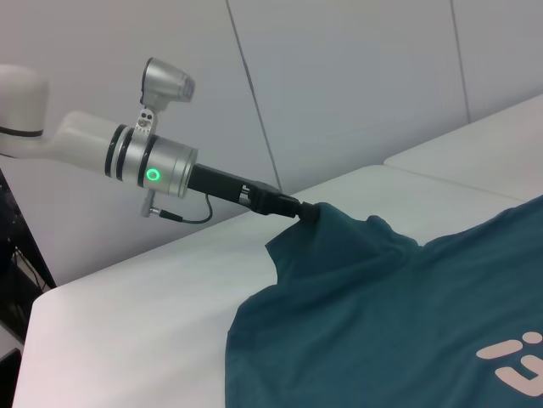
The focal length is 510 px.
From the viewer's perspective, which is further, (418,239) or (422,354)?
(418,239)

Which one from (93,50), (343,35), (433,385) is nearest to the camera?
(433,385)

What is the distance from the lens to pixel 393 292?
0.481m

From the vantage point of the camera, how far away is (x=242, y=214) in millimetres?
866

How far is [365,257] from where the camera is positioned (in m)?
0.548

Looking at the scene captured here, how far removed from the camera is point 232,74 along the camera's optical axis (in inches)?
32.74

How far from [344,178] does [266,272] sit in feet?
1.025

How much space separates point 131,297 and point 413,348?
40.7 centimetres

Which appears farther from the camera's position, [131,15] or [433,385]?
[131,15]

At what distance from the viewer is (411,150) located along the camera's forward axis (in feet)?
2.997

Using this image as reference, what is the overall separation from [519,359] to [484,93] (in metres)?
0.720

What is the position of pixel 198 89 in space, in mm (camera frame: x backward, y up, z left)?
(-821, 186, 125)

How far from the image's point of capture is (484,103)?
0.982 m

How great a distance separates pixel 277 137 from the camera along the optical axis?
888mm

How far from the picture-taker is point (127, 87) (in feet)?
2.585

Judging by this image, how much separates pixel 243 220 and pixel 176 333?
0.308m

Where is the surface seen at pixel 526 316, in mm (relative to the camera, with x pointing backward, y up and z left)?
(-411, -87, -198)

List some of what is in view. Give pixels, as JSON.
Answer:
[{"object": "green lit ring", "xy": [153, 175]}]
